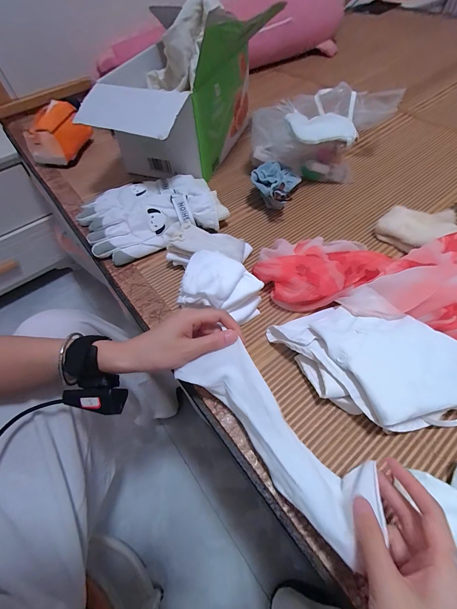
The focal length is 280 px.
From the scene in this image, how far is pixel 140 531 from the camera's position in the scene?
2.147ft

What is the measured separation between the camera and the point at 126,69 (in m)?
0.609

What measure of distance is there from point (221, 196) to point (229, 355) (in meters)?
0.410

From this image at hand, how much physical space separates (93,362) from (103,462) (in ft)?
1.075

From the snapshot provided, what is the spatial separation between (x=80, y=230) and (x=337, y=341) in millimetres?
528

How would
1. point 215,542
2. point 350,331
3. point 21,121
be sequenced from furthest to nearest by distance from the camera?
point 21,121
point 215,542
point 350,331

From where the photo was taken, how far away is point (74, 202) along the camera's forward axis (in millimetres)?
620

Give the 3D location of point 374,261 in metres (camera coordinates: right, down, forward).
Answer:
(0.207, -0.060, 0.393)

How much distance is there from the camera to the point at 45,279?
1074 mm

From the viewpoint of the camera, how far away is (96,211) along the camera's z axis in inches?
21.66

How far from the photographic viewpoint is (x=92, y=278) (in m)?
1.204

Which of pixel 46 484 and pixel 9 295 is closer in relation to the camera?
pixel 46 484

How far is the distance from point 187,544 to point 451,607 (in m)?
0.630

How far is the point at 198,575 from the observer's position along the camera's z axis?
0.606 meters

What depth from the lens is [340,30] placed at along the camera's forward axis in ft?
3.370

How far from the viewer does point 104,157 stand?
0.732 metres

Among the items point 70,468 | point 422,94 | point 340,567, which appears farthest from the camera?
point 422,94

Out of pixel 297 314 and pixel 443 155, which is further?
pixel 443 155

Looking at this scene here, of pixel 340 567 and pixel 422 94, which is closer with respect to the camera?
pixel 340 567

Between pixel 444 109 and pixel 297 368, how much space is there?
83.6 cm

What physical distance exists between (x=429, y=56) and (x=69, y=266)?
1430 millimetres

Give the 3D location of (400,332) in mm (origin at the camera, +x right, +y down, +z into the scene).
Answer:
(214, 34, 345)

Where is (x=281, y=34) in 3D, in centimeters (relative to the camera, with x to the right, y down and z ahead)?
(16.9, -86.9, 89.3)
